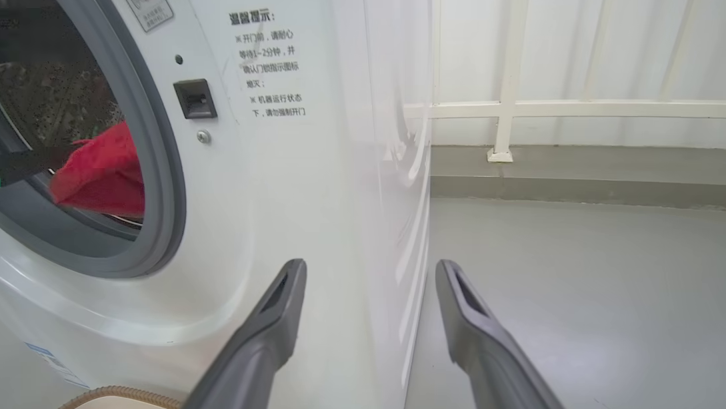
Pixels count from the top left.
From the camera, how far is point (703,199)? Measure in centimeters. 82.6
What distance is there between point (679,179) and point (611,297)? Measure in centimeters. 48.3
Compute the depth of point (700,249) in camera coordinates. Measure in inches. 27.5
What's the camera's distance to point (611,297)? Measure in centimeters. 61.2
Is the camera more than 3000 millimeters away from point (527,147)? no
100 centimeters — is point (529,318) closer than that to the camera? yes
